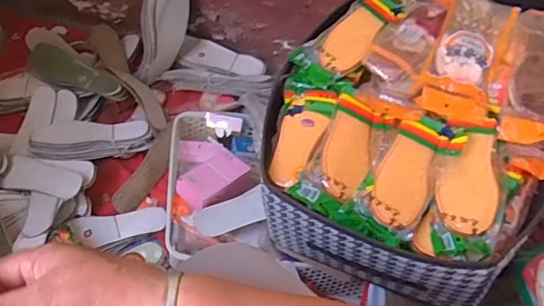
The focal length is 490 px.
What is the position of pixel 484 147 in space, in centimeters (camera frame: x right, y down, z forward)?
(25.2, -0.5, 62.8)

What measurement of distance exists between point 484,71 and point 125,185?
0.622m

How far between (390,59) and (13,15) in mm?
950

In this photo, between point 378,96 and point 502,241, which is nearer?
point 502,241

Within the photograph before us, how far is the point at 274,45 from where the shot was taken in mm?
1109

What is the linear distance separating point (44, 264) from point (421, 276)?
0.447 metres

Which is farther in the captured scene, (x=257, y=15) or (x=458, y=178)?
(x=257, y=15)

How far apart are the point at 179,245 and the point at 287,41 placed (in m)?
0.526

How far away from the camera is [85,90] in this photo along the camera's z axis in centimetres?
94.5

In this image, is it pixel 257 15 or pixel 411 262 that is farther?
pixel 257 15

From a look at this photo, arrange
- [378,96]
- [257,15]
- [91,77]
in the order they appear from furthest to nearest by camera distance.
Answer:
1. [257,15]
2. [91,77]
3. [378,96]

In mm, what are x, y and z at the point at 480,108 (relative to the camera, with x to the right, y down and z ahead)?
(260, -54, 660)

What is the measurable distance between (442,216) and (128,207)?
1.829ft

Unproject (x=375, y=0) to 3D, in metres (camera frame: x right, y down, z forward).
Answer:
(0.154, -0.231, 0.784)

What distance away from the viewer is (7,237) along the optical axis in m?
0.761

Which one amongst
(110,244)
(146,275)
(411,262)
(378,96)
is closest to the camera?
(146,275)

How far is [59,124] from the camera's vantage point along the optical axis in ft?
3.075

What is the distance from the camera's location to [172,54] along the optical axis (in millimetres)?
1029

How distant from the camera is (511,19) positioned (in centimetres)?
73.3

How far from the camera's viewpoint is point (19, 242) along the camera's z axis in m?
0.725

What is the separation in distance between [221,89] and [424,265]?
0.595m

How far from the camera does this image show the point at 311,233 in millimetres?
636

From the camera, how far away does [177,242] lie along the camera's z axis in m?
0.795
